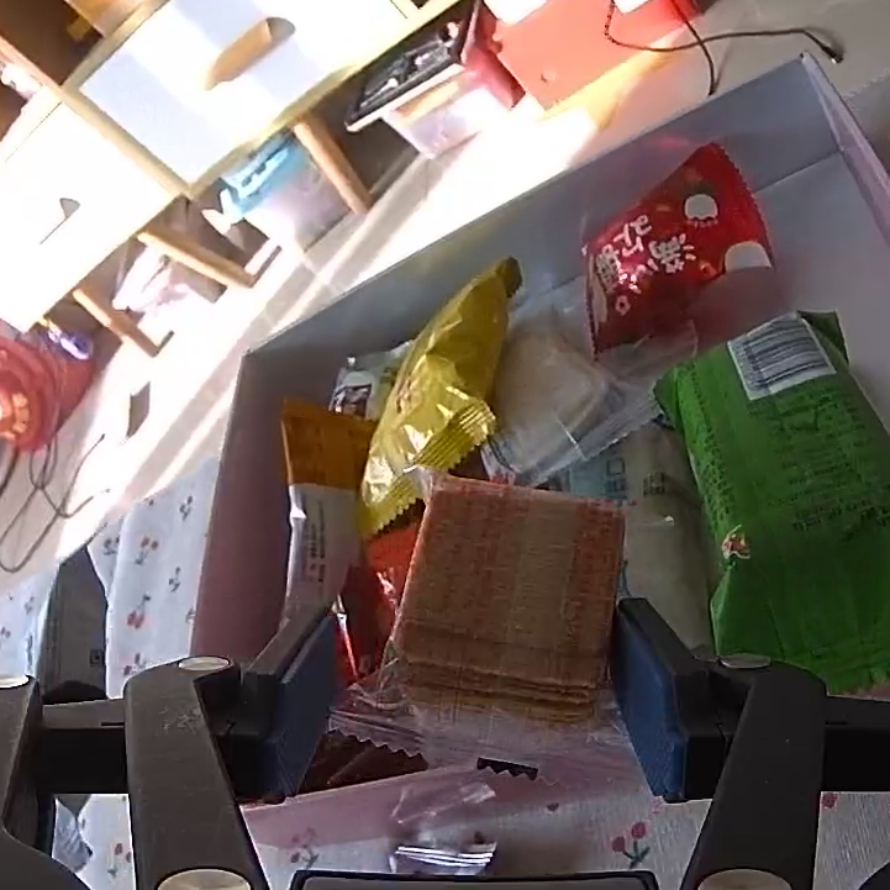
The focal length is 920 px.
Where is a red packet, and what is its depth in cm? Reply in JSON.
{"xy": [673, 248], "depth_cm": 27.9}
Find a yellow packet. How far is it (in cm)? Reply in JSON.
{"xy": [445, 390], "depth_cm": 26.1}
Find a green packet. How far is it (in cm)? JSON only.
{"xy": [815, 489], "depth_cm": 17.3}
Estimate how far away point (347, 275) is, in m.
1.144
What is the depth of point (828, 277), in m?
0.274
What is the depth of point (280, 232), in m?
1.225
